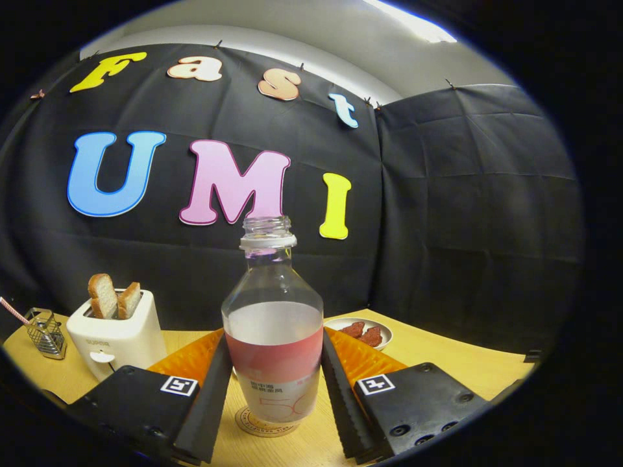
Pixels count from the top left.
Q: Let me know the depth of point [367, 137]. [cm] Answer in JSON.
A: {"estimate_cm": 106.6}
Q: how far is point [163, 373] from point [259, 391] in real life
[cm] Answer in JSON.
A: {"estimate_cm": 6.4}
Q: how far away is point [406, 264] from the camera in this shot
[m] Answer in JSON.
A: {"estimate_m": 1.001}
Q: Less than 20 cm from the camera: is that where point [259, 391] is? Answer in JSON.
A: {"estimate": true}
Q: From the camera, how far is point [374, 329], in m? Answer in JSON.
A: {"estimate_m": 0.523}
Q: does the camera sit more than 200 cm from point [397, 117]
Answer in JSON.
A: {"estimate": false}
